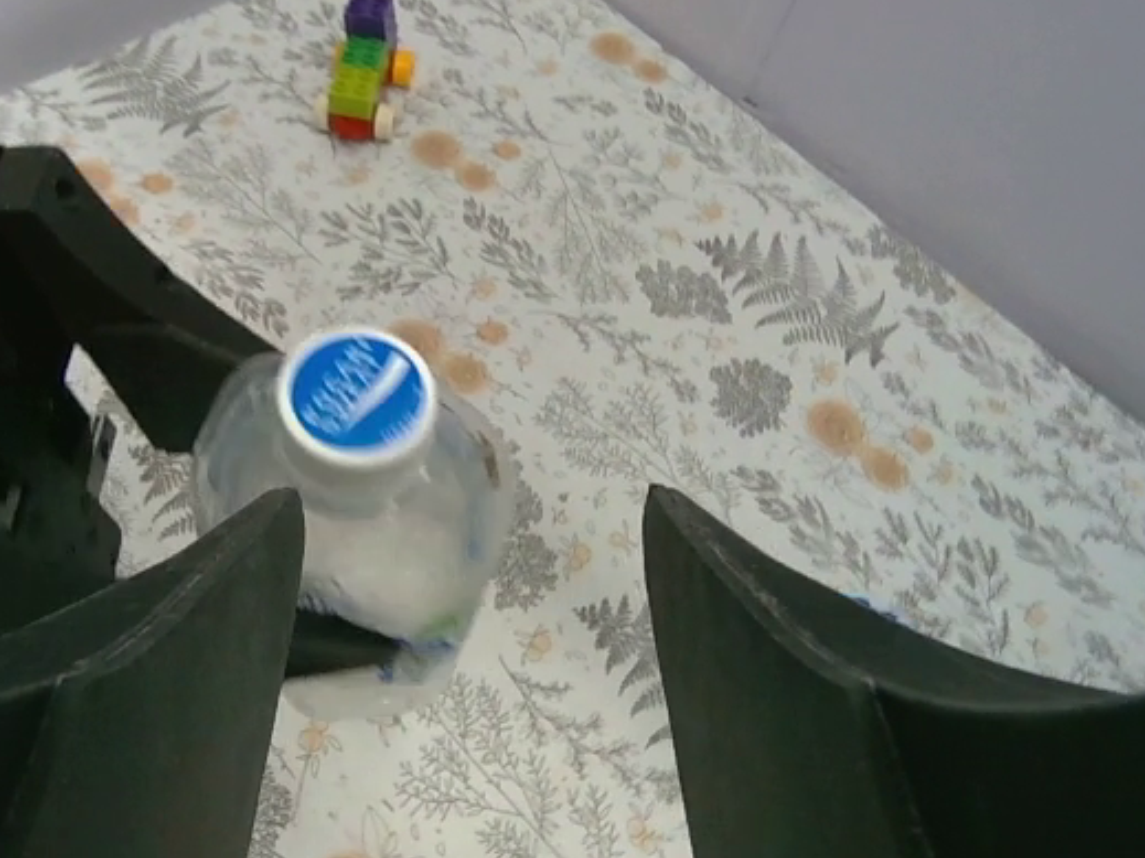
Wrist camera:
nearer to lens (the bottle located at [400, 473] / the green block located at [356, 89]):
bottle
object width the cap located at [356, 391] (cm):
2.9
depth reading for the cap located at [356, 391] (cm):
15.9
